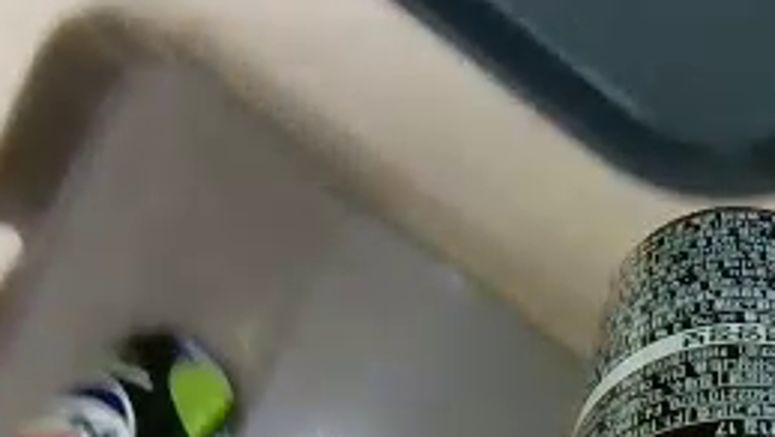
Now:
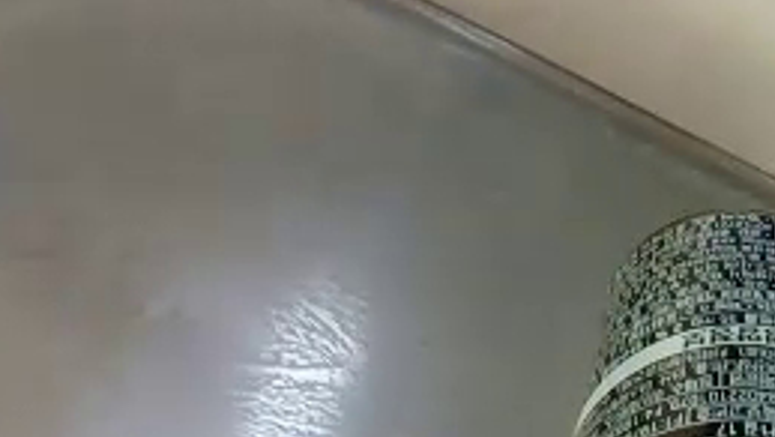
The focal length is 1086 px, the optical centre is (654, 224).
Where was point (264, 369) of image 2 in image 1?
out of view
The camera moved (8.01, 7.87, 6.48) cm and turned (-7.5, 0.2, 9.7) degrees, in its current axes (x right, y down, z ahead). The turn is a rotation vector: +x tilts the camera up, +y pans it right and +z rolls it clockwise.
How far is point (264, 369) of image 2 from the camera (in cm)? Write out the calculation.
In image 1: out of view, so can't triangulate
Estimated depth ≈ 33.7 cm
